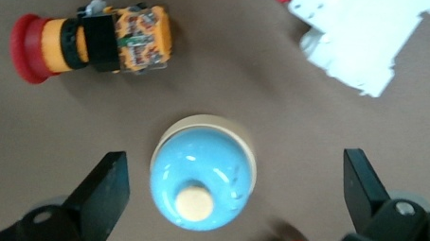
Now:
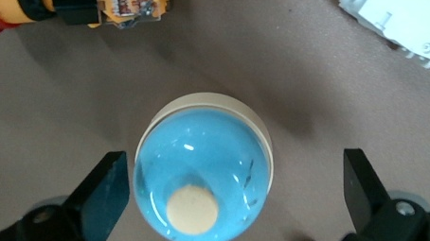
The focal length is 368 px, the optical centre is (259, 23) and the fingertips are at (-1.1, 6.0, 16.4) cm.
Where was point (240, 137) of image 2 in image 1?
[228, 149]
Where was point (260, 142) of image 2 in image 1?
[244, 151]
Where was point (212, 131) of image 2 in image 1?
[207, 145]
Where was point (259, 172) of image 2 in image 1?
[244, 174]
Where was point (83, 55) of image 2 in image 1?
[109, 90]
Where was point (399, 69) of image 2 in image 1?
[349, 92]
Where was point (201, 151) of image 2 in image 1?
[199, 161]
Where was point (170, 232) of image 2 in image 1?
[179, 221]
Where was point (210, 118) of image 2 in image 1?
[206, 135]
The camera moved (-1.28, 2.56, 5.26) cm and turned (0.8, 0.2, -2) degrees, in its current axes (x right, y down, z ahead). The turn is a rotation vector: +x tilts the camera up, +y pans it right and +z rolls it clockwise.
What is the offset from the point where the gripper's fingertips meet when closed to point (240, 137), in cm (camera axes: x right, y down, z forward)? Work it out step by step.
Match in image 1: (228, 149)
Lens distortion: small
Corrected for the turn = (228, 149) rotated by (-0.8, -0.2, 2) degrees = (222, 154)
Parallax in x = 222 − 240 = -18 px
Pixels from centre = 222 − 259 = -37 px
Depth = (focal length × move right − pixels from centre × move ahead) ÷ parallax = (368 × (-1.28) − (-37) × 5.26) ÷ (-18) = (-471.04 − (-194.62)) ÷ (-18) = -276.42 ÷ (-18) = 15.4 cm
Right of the camera = (x − centre x) × depth ÷ focal length = (240 − 259) × 15.4 ÷ 368 = -0.8 cm
Down from the camera = (y − centre y) × depth ÷ focal length = (137 − 23) × 15.4 ÷ 368 = 4.8 cm
From the fingertips = (right, down, depth) − fingertips = (-0.8, 4.8, 15.4) − (-1.1, 6.0, 16.4) = (0.3, -1.2, -1.0) cm
Between the fingers? maybe
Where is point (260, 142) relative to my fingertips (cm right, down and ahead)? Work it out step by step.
Match in image 1: (244, 151)
Lens distortion: small
Corrected for the turn = (244, 151) rotated by (-0.8, -0.2, 2) degrees = (238, 156)
Parallax in x = 238 − 260 = -22 px
Pixels from centre = 238 − 259 = -21 px
Depth = (focal length × move right − pixels from centre × move ahead) ÷ parallax = (368 × (-1.28) − (-21) × 5.26) ÷ (-22) = (-471.04 − (-110.46)) ÷ (-22) = -360.58 ÷ (-22) = 16.4 cm
Right of the camera = (x − centre x) × depth ÷ focal length = (260 − 259) × 16.4 ÷ 368 = 0.0 cm
Down from the camera = (y − centre y) × depth ÷ focal length = (142 − 23) × 16.4 ÷ 368 = 5.3 cm
From the fingertips = (right, down, depth) − fingertips = (0.0, 5.3, 16.4) − (-1.1, 6.0, 16.4) = (1.1, -0.7, 0.0) cm
Between the fingers? yes
